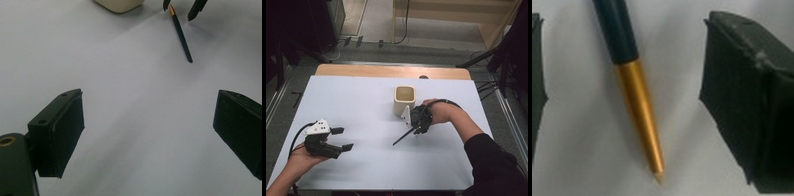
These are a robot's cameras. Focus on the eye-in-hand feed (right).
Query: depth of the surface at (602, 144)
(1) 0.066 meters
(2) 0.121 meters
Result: (2)
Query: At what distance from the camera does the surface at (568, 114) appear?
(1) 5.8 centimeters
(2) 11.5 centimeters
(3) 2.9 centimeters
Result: (2)
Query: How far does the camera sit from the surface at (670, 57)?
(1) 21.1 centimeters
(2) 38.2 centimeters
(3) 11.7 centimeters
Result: (3)
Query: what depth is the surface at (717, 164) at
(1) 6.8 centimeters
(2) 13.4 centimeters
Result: (2)
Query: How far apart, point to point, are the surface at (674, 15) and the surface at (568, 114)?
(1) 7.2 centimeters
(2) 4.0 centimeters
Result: (2)
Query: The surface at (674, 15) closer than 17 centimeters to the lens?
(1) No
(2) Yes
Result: (2)
